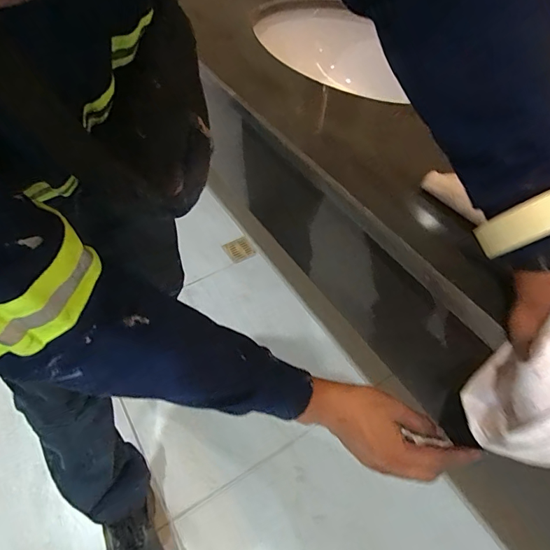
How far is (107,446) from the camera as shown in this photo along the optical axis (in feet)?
2.489

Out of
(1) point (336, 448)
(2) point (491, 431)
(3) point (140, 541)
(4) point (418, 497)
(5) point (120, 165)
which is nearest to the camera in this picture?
(2) point (491, 431)

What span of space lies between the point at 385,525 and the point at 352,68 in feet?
3.225

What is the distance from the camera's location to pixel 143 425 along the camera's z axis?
1.067m

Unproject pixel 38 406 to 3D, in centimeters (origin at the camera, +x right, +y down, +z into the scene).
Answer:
(-36.0, 20.0, 61.3)

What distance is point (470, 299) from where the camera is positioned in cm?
34.3

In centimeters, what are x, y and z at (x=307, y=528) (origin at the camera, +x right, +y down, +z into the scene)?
(7.4, 57.7, 91.9)

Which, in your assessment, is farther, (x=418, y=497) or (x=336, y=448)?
(x=336, y=448)

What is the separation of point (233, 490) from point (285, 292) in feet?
2.147

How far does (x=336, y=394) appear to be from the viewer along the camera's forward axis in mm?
409

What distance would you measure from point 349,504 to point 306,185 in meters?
0.757

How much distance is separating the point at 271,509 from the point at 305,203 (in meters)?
0.739

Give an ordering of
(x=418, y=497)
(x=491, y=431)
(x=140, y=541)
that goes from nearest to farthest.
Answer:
(x=491, y=431)
(x=140, y=541)
(x=418, y=497)

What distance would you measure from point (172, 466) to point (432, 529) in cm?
62.0

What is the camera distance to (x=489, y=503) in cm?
96.3

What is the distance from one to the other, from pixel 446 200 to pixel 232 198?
125.4 cm

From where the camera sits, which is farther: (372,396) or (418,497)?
(418,497)

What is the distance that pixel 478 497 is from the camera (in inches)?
38.44

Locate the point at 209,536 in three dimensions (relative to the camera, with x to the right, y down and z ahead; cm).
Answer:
(-14.9, 59.5, 91.9)

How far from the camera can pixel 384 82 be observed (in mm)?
839

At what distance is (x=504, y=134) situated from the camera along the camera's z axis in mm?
293

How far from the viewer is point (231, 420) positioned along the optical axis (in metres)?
1.017

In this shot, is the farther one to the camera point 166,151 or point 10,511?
point 10,511
